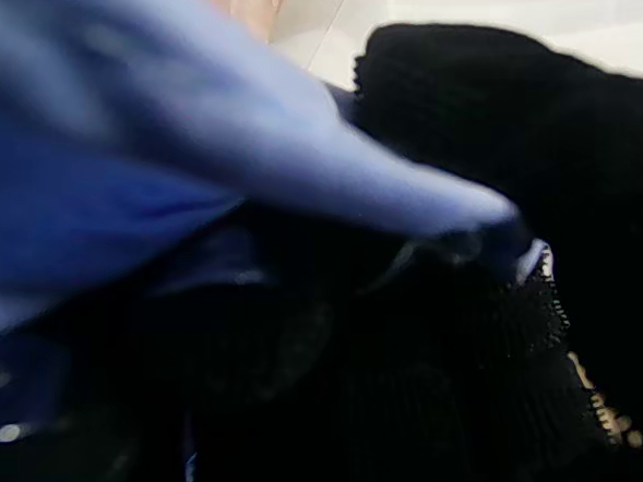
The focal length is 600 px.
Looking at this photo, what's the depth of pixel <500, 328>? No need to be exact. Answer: ~11 cm
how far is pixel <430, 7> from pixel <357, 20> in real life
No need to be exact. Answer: ~7 cm
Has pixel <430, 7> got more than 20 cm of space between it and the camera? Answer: yes
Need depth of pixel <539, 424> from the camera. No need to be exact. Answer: ~10 cm
